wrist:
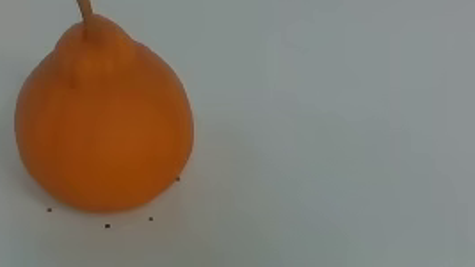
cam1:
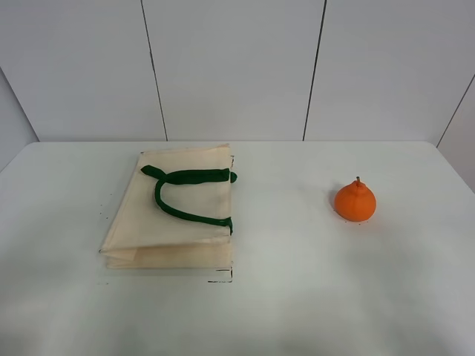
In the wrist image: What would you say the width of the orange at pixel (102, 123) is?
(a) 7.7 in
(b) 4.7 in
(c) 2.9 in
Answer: (c)
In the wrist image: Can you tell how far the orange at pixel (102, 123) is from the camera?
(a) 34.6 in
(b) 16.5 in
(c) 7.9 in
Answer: (b)
